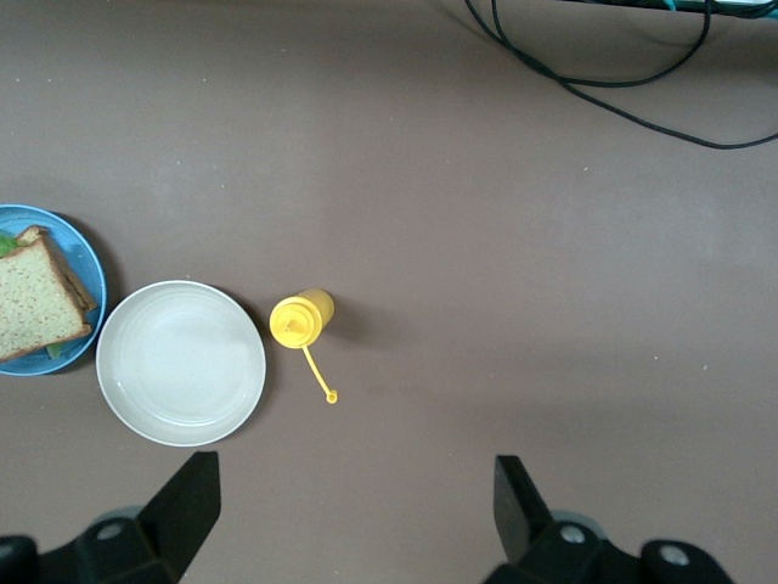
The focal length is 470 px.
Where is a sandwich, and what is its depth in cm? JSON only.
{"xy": [46, 303], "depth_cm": 51.8}
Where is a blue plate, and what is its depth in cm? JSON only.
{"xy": [17, 218], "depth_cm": 53.5}
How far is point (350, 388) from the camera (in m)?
0.579
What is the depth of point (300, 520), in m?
0.595
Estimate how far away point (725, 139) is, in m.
0.561
